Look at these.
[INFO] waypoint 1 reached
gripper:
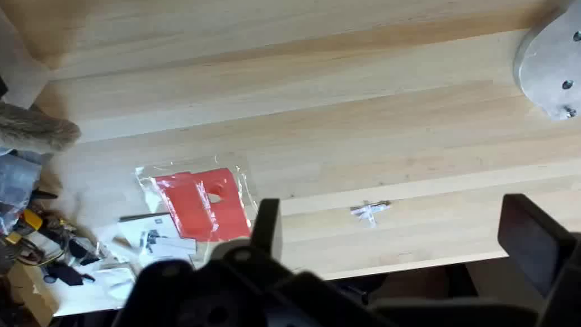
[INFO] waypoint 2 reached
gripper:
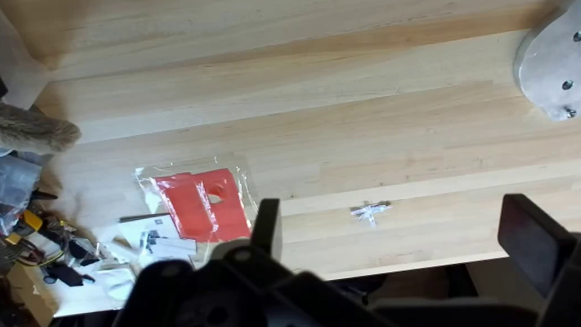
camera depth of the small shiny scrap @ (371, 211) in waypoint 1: 28.2 inches
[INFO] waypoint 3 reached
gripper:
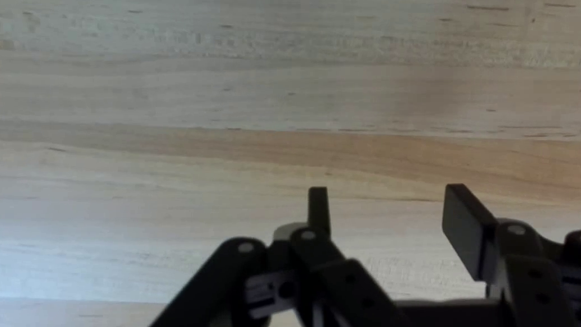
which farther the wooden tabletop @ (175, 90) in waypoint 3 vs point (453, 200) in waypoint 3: the wooden tabletop @ (175, 90) in waypoint 3
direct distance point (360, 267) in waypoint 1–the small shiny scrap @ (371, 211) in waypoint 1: 5.7 inches
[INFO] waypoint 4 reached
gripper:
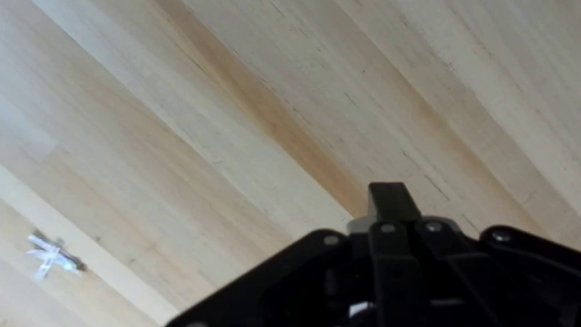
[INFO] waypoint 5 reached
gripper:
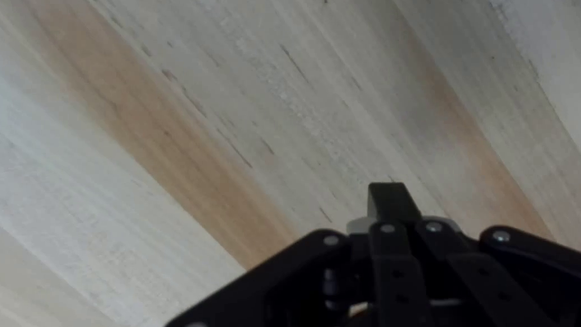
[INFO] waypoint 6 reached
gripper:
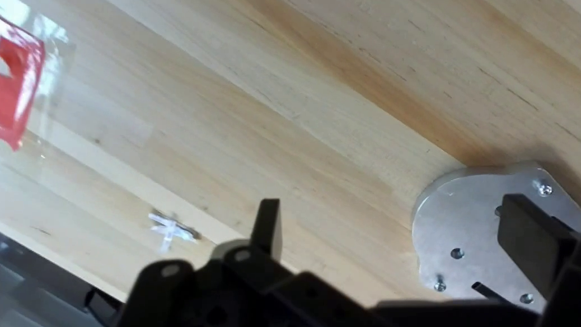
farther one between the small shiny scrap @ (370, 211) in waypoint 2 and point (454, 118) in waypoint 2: the small shiny scrap @ (370, 211) in waypoint 2
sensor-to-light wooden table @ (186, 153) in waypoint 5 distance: 7.5 inches
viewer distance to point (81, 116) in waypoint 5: 7.3 inches
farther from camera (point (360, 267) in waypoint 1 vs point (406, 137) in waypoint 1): point (360, 267) in waypoint 1
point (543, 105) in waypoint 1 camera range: 22.5 inches
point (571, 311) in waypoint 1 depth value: 3.2 inches
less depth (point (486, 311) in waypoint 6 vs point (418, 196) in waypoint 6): point (486, 311) in waypoint 6
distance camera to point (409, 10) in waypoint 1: 20.5 inches
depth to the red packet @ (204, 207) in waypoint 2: 28.4 inches
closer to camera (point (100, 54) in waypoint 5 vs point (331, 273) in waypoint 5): point (331, 273) in waypoint 5
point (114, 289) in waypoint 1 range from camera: 33.7 inches
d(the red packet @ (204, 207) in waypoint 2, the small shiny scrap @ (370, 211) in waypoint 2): 11.4 inches
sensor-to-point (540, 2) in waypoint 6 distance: 13.9 inches
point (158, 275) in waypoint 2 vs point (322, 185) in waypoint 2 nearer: point (158, 275) in waypoint 2
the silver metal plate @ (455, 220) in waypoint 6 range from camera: 17.1 inches
